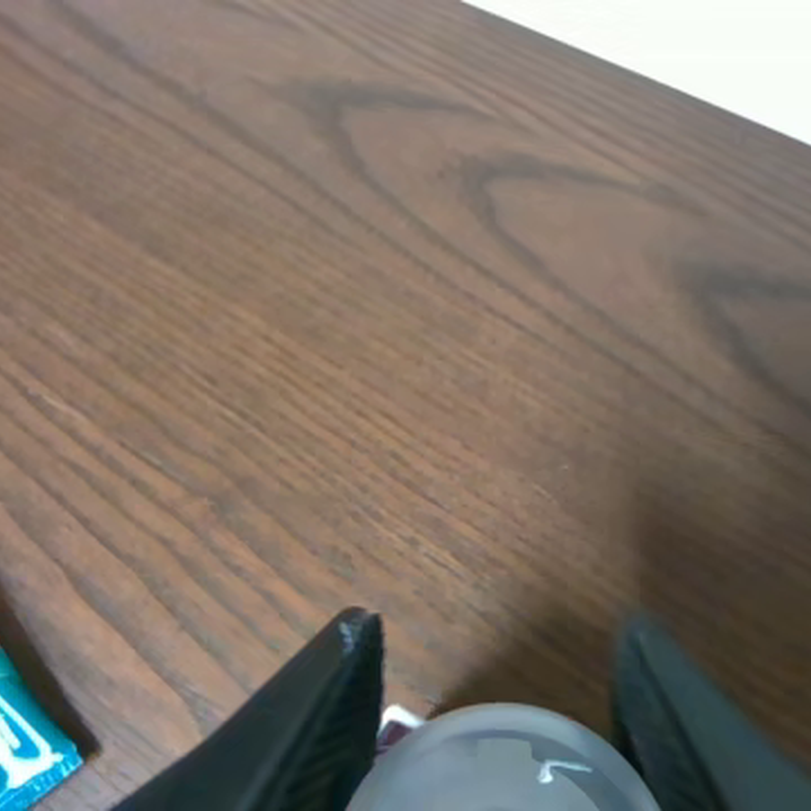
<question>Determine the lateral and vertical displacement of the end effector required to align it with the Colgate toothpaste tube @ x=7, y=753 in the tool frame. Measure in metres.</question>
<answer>left: 0.144, down: 0.115</answer>
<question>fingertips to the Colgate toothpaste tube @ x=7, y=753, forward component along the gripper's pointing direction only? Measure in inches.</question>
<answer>3.2</answer>
